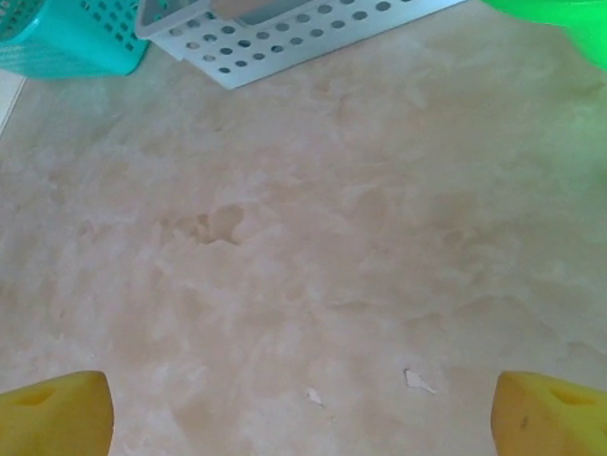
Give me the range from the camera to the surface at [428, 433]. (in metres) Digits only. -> 0.226
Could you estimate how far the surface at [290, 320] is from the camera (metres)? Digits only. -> 0.282
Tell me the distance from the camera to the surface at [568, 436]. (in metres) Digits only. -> 0.071
